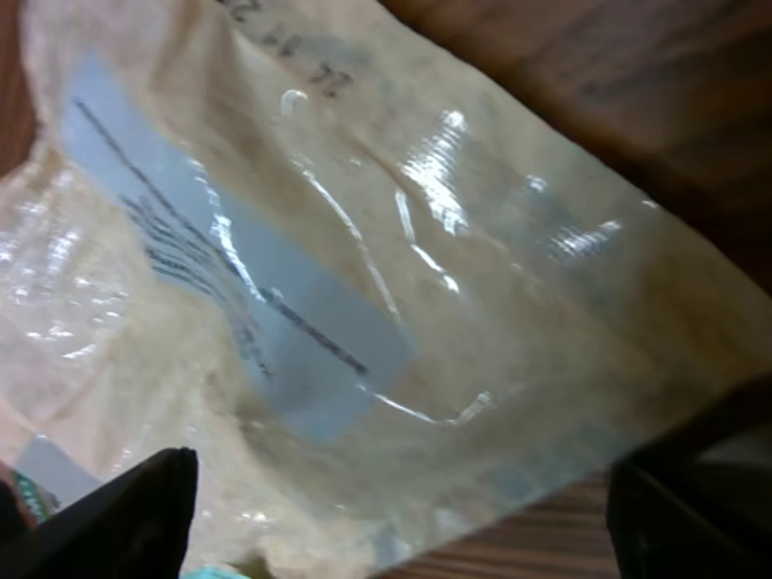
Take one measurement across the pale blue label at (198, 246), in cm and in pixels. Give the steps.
Actual span ≈ 7.7 cm
Edge pixels: (63, 126), (370, 400)
Span in the image = sqrt((370 - 63)^2 + (400 - 126)^2) = 411 px
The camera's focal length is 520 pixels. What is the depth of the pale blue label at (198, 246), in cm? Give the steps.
Distance from the camera = focal length * actual span / span in the image = 520 * 7.7 / 411 = 9.7 cm
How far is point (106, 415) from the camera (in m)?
0.14
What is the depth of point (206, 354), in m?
0.11
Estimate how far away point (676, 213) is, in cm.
7.9
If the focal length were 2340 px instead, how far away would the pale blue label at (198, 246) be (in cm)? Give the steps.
Distance from the camera = focal length * actual span / span in the image = 2340 * 7.7 / 411 = 43.8 cm
